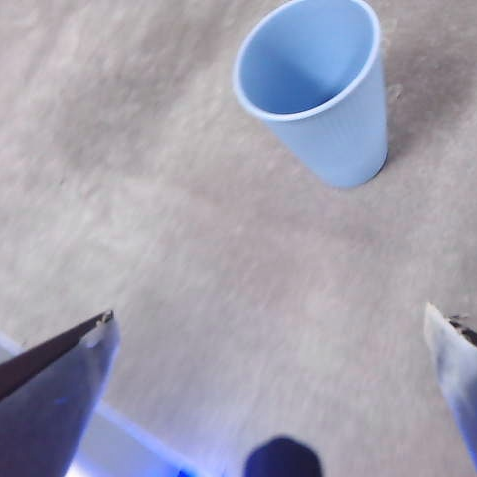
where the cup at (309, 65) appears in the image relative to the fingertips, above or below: above
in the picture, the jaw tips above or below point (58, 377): above
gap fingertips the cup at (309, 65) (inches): 8.2
